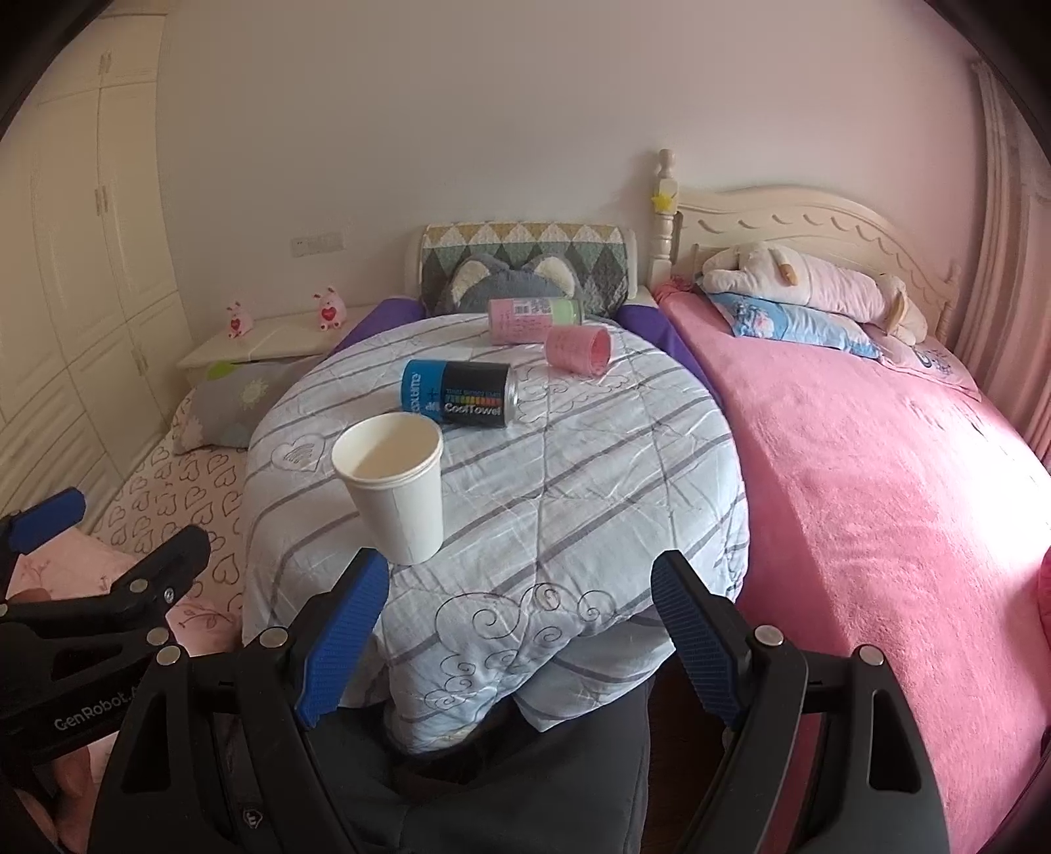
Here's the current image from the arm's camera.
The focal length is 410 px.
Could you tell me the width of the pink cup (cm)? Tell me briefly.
5.9 centimetres, roughly.
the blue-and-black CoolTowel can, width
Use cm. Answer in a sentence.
I'd put it at 6.0 centimetres.
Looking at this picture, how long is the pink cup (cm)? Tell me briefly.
Estimated 8.5 centimetres.
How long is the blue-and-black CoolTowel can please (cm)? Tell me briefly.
11.6 centimetres.
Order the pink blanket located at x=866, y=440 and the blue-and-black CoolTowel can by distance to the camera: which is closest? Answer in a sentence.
That's the blue-and-black CoolTowel can.
